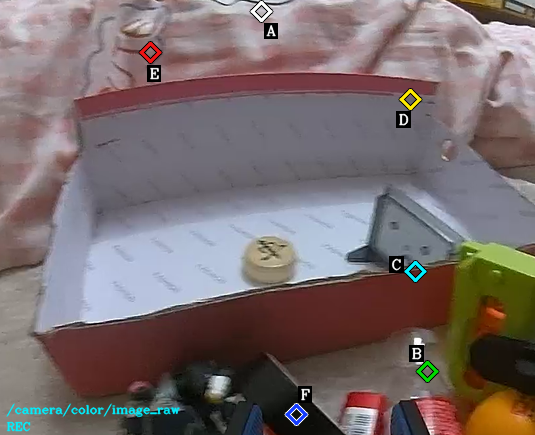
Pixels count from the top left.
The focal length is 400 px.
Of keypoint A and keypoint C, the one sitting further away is keypoint A.
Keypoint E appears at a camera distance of 30.2 cm.
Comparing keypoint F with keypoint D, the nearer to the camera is keypoint F.
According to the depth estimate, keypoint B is 17.6 cm from the camera.
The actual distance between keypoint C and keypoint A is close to 26.2 cm.
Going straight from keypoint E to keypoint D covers 21.1 cm.
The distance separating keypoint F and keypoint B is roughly 9.5 cm.
